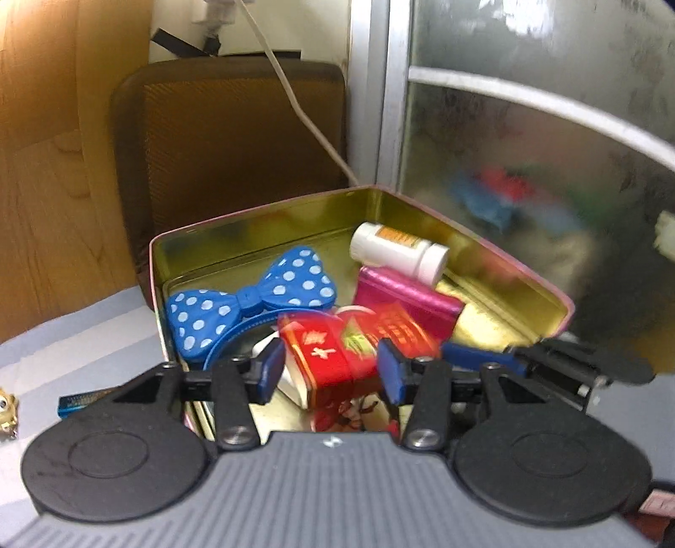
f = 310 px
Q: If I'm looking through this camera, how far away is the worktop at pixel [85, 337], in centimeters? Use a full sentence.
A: The worktop at pixel [85, 337] is at a depth of 26.4 cm.
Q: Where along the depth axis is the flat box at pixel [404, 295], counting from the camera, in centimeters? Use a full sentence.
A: The flat box at pixel [404, 295] appears at a camera distance of 25.9 cm.
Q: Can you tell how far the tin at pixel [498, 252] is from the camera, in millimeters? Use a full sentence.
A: The tin at pixel [498, 252] has a depth from the camera of 300 mm.
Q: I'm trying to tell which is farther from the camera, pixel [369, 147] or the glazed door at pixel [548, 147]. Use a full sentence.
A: In terms of distance to the camera, between pixel [369, 147] and the glazed door at pixel [548, 147] the larger belongs to pixel [369, 147].
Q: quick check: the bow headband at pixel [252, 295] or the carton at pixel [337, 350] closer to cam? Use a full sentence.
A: Looking at the bow headband at pixel [252, 295] and the carton at pixel [337, 350], what sits nearer the lens is the carton.
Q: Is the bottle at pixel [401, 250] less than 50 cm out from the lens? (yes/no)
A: Yes.
